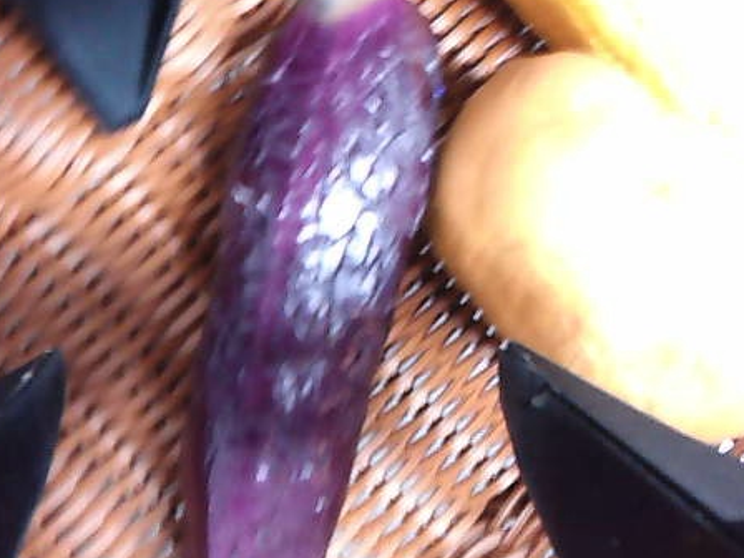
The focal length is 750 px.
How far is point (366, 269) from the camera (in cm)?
13.1
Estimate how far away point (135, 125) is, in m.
0.164
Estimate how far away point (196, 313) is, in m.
0.160
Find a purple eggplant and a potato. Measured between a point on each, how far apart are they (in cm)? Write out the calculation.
Purple eggplant: pixel (324, 205), depth ≈ 12.9 cm
Potato: pixel (615, 241), depth ≈ 12.9 cm
Gap in the image plane ≈ 5.0 cm
Depth gap = 12.9 - 12.9 = 0.0 cm
Total distance = √(gap in the image plane² + depth gap²) = √(5.0² + 0.0²) = 5.0 cm
